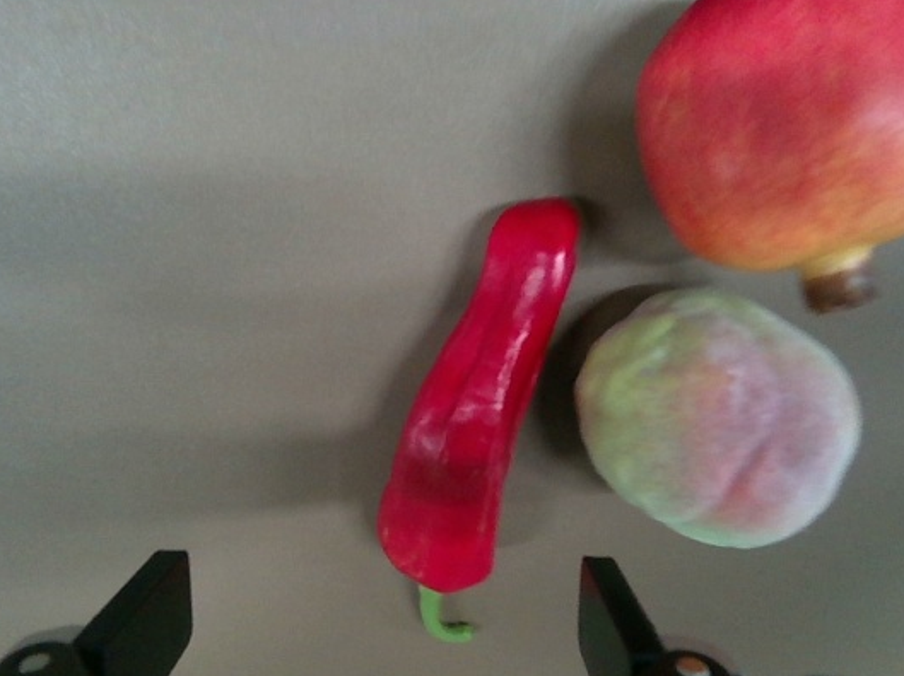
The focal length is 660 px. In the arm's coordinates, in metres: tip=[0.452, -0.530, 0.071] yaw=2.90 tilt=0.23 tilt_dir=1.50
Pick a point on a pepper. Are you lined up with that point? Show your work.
Pepper: at (453, 454)
Going straight down, the gripper lands at: (388, 495)
Offset right in the picture ≈ 0.020 m
Offset up in the picture ≈ 0.018 m
Picture right, in the arm's axes = (cos(yaw), sin(yaw)) = (cos(2.90), sin(2.90)) = (-0.971, 0.239)
Picture up, in the arm's axes = (-sin(yaw), cos(yaw)) = (-0.239, -0.971)
Move = offset right × picture right + offset up × picture up = 0.020 × (-0.971, 0.239) + 0.018 × (-0.239, -0.971) = (-0.024, -0.013) m
New position = tip + move = (0.452, -0.530) + (-0.024, -0.013) = (0.428, -0.543) m
Length of the move = √((-0.024)² + (-0.013)²) = 0.027 m
Lined up (within 0.02 m)? 0.027 ≥ 0.02, so no
